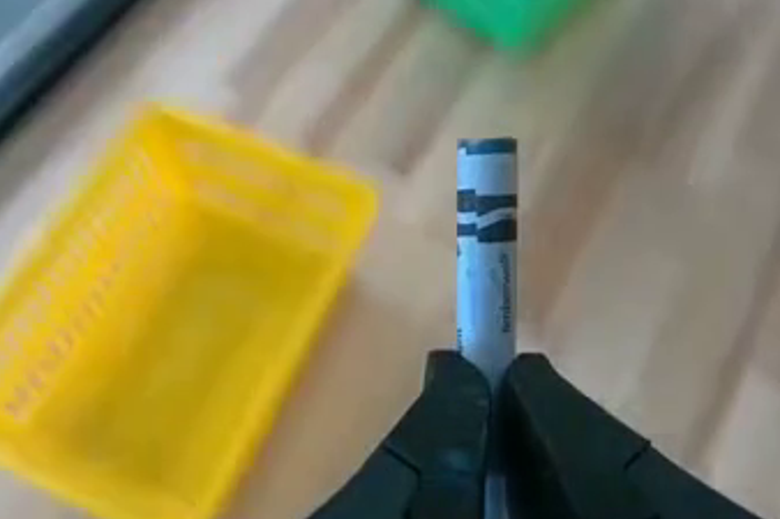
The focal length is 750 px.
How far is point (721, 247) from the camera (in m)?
0.359
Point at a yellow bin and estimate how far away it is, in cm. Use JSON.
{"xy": [109, 384], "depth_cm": 31.5}
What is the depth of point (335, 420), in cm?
31.4
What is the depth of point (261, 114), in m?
0.385
